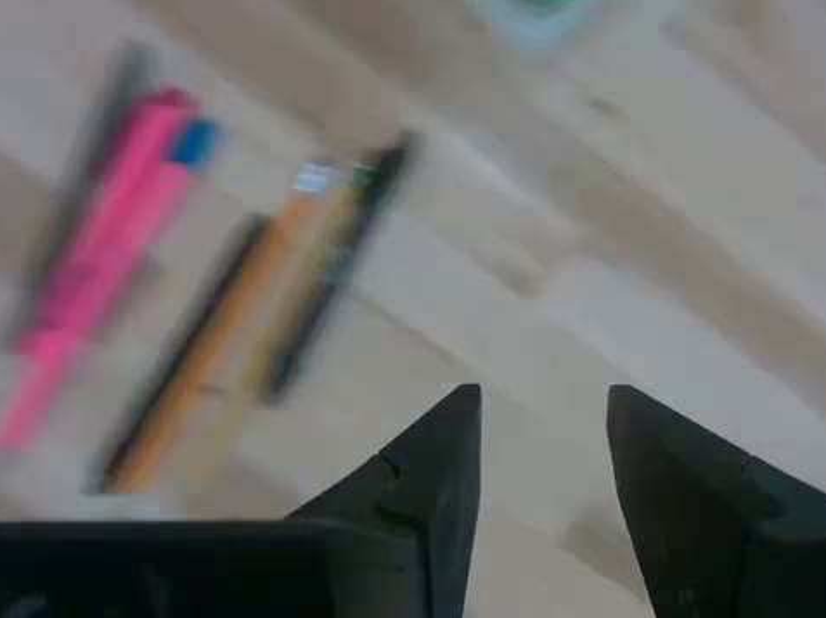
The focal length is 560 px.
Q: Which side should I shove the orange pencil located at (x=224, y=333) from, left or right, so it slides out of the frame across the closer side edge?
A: Right
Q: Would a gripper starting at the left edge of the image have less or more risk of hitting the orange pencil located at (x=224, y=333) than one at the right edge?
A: More
